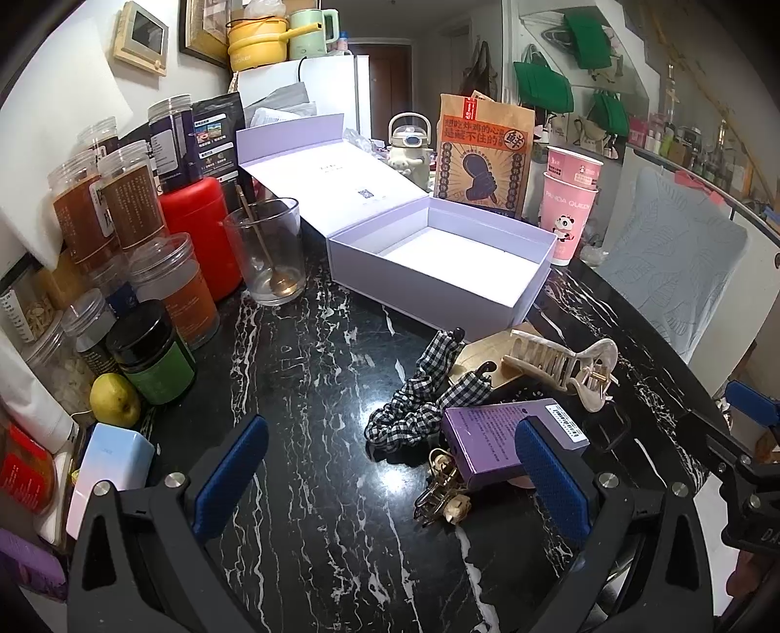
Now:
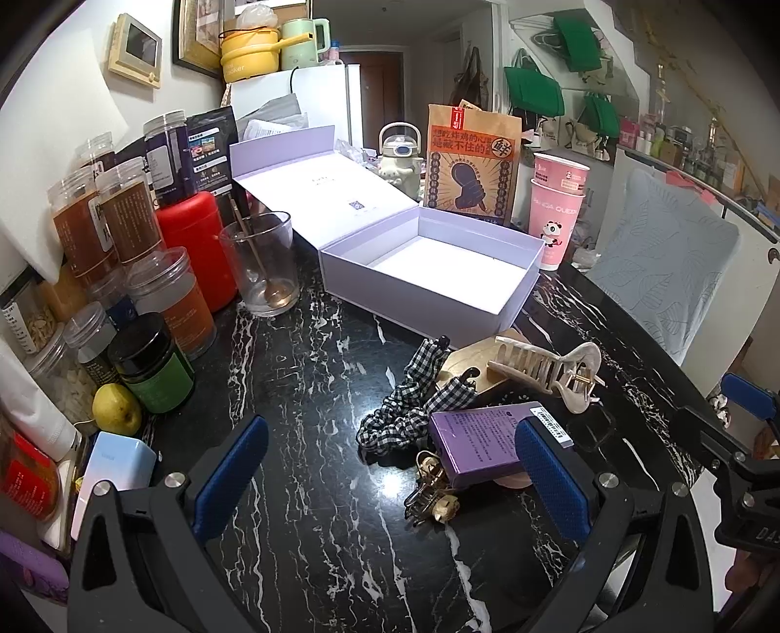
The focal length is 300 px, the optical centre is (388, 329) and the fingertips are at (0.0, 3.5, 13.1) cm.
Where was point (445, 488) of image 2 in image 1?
[458, 488]
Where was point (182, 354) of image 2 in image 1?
[183, 343]
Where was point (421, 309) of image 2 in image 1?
[432, 301]
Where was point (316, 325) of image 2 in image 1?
[323, 315]
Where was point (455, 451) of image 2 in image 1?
[470, 449]
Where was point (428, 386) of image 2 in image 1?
[441, 380]
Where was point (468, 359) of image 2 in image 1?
[481, 353]
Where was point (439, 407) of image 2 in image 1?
[453, 403]
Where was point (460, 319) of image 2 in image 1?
[474, 311]
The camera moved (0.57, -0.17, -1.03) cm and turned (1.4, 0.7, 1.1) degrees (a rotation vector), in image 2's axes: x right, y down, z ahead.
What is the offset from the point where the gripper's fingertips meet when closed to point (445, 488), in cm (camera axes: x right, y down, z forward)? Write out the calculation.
Same point in image 1: (458, 488)
Lens distortion: too large to triangulate
Depth by eye ≈ 16.4 cm
Right of the camera ≈ 3.5 cm
Down from the camera ≈ 9.8 cm
From the fingertips = (right, down, depth) - fingertips = (3.5, 9.8, 16.4) - (0.0, 3.5, 13.1) = (3.5, 6.3, 3.3) cm
Would the fingertips close on that exact spot? no
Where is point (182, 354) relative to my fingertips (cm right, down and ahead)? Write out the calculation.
Same point in image 1: (183, 343)
Lens distortion: too large to triangulate
Depth by eye ≈ 24.6 cm
Right of the camera ≈ -20.5 cm
Down from the camera ≈ 2.5 cm
From the fingertips = (right, down, depth) - fingertips = (-20.5, 2.5, 24.6) - (0.0, 3.5, 13.1) = (-20.5, -1.0, 11.5) cm
Would the fingertips close on that exact spot? no
